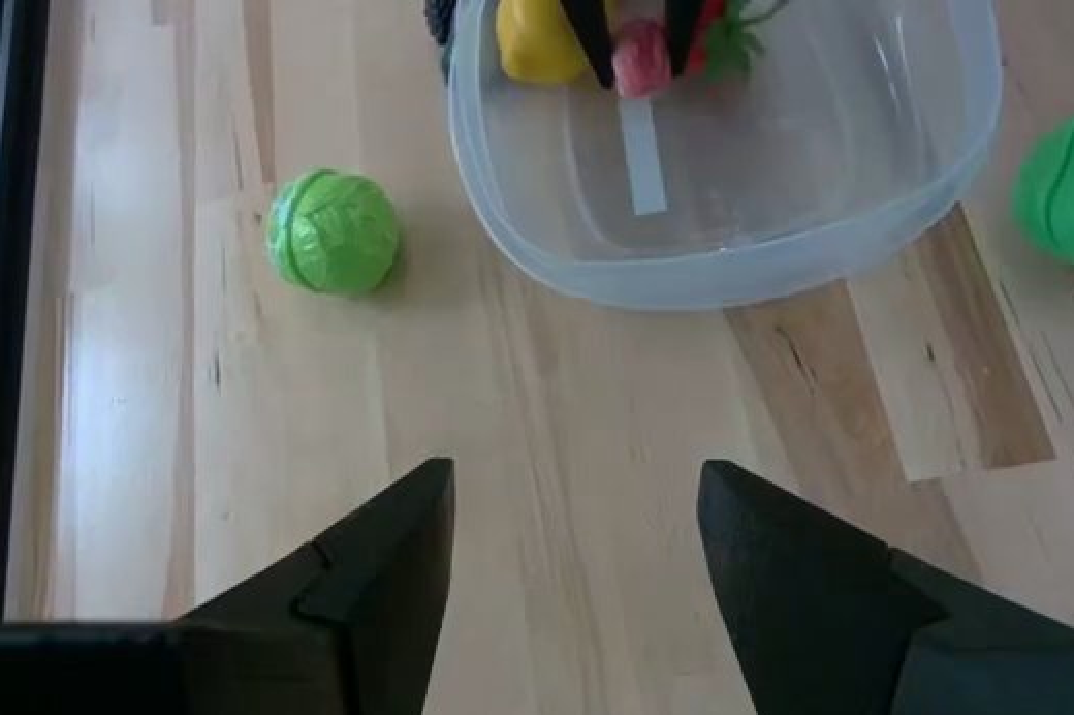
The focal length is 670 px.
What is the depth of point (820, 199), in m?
0.241
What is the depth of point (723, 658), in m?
0.207
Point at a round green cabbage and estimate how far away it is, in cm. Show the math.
Position in the image: (333, 230)
Edges: (267, 231), (399, 231)
Apparent span = 399 - 267 = 132 px
True span: about 5.0 cm
Distance from the camera = focal length * true span / apparent span = 670 * 5.0 / 132 = 25.4 cm
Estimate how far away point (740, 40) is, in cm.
25.3
